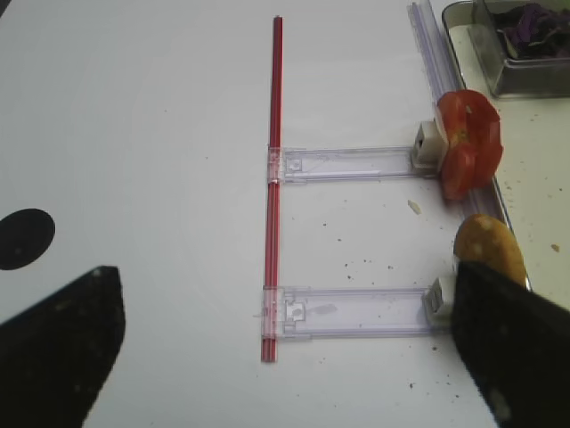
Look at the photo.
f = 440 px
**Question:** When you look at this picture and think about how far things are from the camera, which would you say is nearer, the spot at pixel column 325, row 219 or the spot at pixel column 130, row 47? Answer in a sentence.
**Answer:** From the camera's viewpoint, the closer of the spot at pixel column 325, row 219 and the spot at pixel column 130, row 47 is the spot at pixel column 325, row 219.

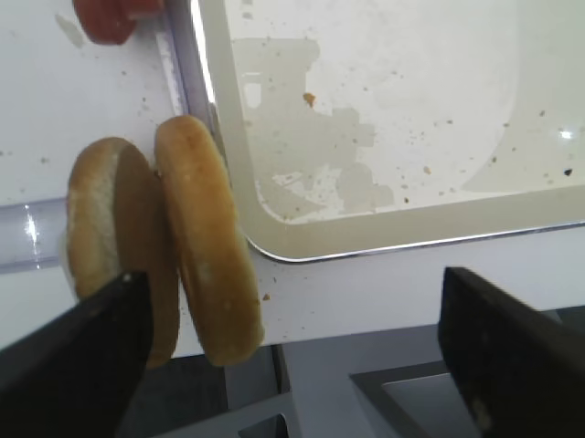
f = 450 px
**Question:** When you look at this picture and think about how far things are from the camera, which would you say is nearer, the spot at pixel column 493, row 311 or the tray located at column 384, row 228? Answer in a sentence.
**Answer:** From the camera's viewpoint, the closer of the spot at pixel column 493, row 311 and the tray located at column 384, row 228 is the spot at pixel column 493, row 311.

